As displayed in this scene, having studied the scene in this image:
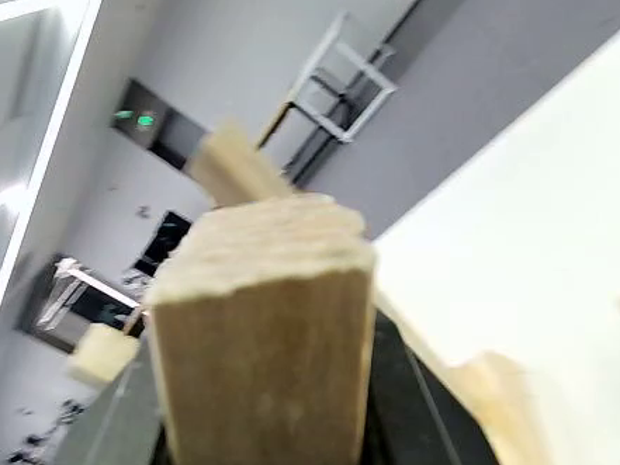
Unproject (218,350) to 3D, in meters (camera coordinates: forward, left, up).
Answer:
(0.053, 0.012, -0.015)

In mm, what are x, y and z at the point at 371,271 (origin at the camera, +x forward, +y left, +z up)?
(55, -8, -5)

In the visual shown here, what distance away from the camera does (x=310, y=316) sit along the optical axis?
0.053m

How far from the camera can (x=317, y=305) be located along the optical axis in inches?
2.10

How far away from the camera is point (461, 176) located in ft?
1.611

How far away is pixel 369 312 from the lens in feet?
0.181

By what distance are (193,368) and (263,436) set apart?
1.3 cm

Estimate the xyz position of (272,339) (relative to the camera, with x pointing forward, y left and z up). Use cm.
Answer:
(5.3, 0.5, -1.4)

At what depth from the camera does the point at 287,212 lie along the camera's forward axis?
7.4cm

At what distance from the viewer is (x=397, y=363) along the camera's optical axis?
68mm

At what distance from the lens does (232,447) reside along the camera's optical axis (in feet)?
0.181

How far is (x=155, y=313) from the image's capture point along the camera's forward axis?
0.053 m

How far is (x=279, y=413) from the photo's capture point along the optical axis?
5.5 centimetres
